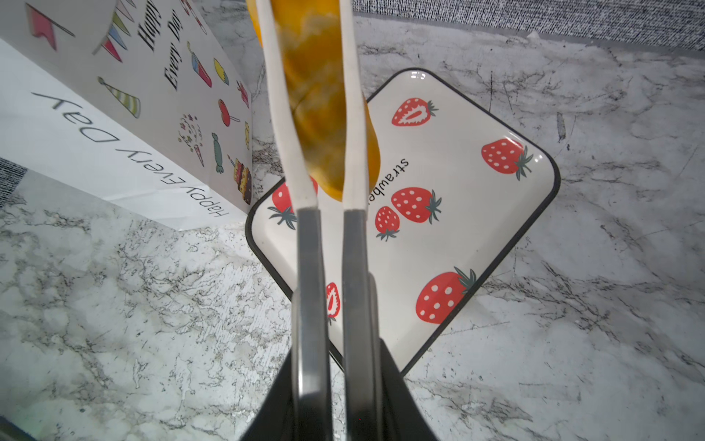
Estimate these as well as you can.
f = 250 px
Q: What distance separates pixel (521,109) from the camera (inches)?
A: Roughly 14.1 in.
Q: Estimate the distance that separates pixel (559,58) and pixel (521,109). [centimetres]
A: Roughly 10.9 cm.
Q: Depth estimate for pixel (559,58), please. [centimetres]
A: Roughly 37.6 cm.
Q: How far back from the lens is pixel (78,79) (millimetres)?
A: Roughly 139 mm.
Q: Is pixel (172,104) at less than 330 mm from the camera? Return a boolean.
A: True
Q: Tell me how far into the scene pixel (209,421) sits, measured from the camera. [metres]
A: Roughly 0.283 m.
